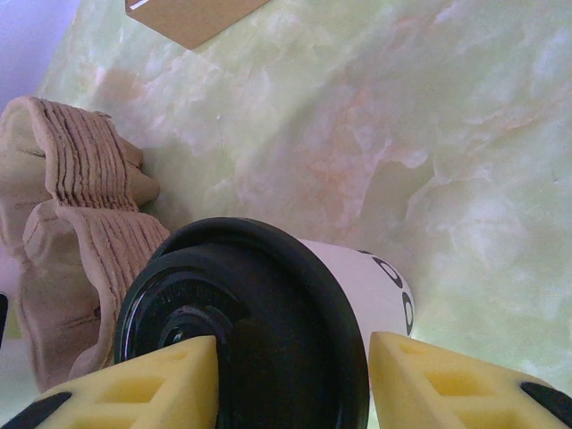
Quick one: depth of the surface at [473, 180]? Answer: 16.8 centimetres
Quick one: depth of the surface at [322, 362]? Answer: 8.7 centimetres
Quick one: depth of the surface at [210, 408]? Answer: 8.3 centimetres
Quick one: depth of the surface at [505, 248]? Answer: 15.9 centimetres
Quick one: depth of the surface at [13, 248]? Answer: 24.6 centimetres
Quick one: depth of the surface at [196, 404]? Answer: 7.2 centimetres
